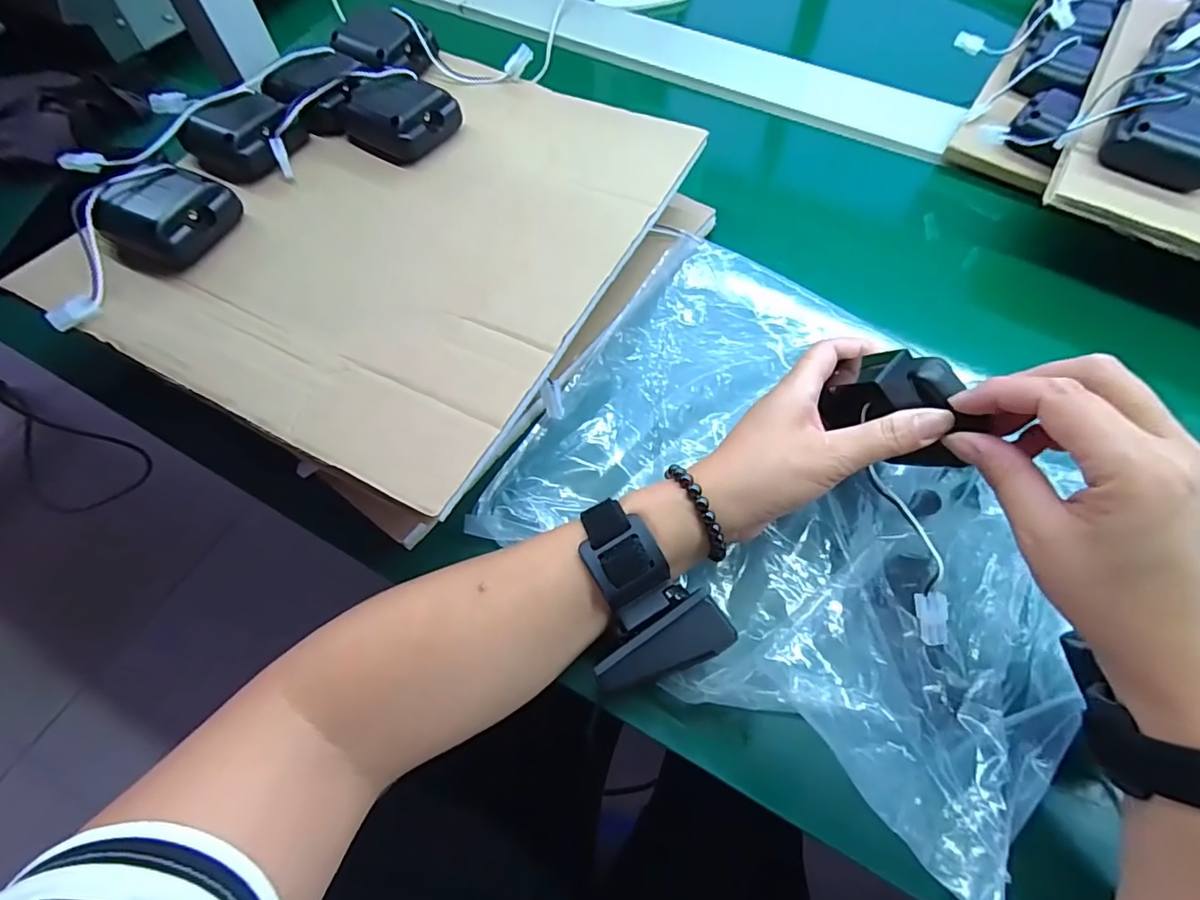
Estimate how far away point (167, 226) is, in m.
0.335
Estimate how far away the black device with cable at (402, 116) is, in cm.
40.5
